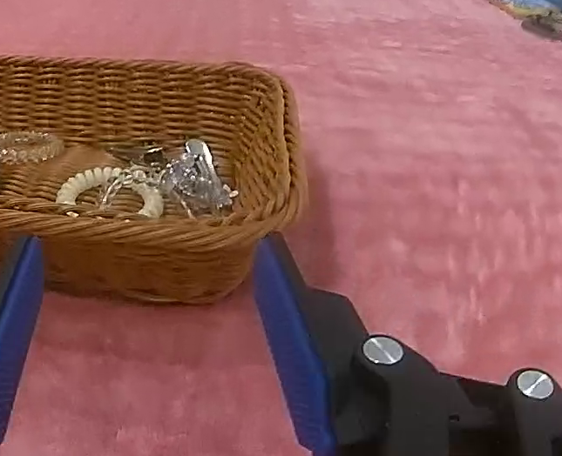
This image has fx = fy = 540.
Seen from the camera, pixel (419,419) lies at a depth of 0.08 m.
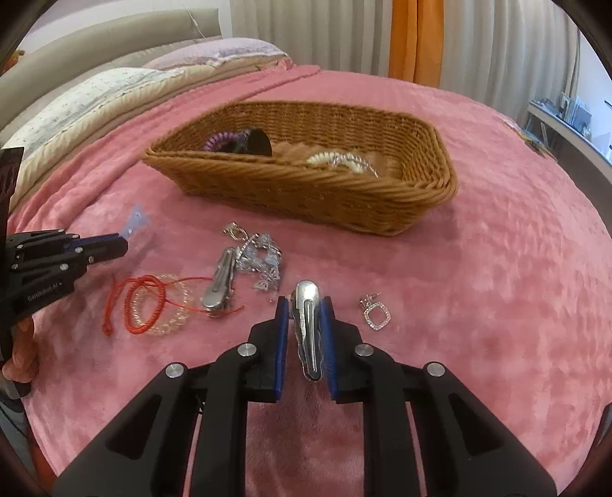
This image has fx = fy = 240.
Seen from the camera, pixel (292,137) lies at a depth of 0.29 m.
